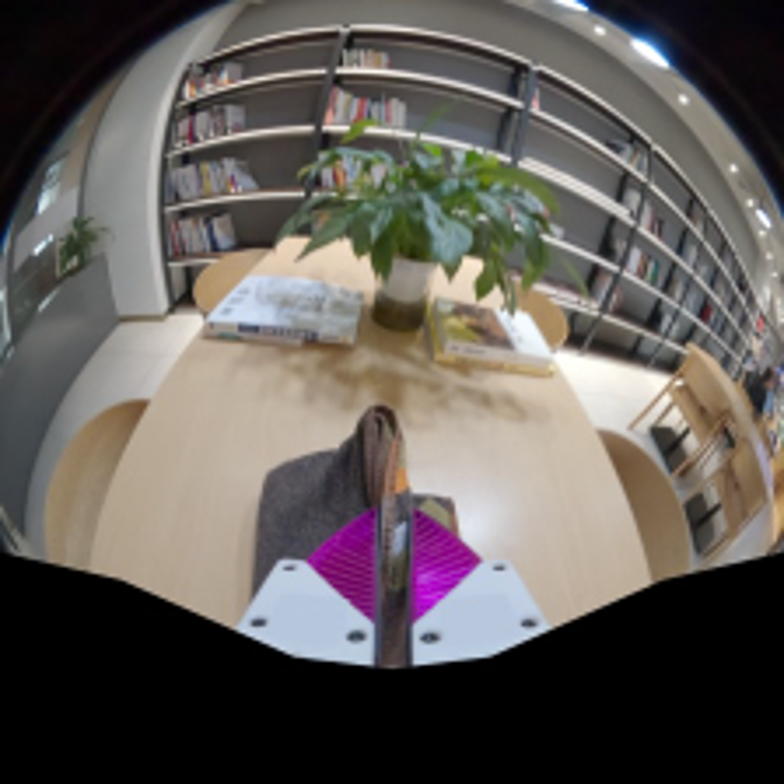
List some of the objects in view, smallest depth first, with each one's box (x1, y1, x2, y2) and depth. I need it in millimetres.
1. green potted plant: [276, 130, 556, 332], 281 mm
2. yellow book: [427, 304, 556, 378], 474 mm
3. white book: [206, 276, 364, 346], 475 mm
4. wooden chair: [192, 248, 266, 315], 766 mm
5. wooden chair: [514, 280, 570, 350], 771 mm
6. white book: [214, 214, 238, 252], 1607 mm

